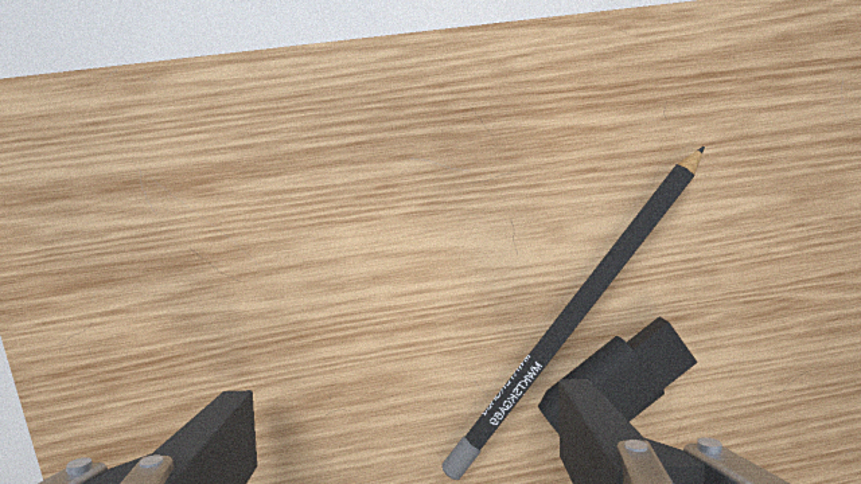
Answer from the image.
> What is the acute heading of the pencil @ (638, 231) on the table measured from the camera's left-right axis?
53 degrees
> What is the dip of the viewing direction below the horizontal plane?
77 degrees
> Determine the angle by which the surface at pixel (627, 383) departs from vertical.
90 degrees
